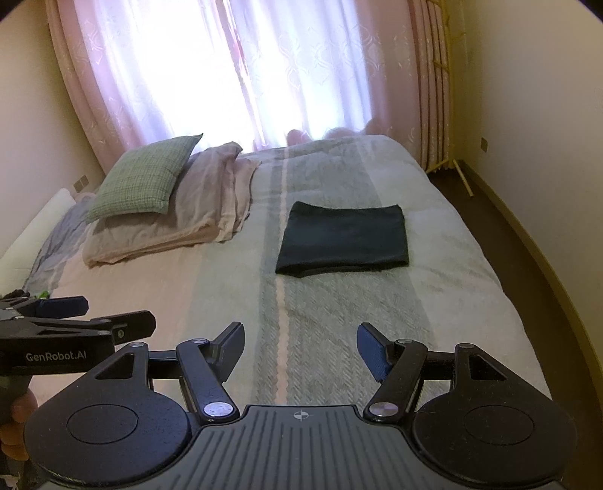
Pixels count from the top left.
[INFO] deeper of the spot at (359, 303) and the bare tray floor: No bare tray floor in view.
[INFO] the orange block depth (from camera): No orange block visible.
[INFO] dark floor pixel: (502, 245)
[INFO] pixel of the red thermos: Not in the image.
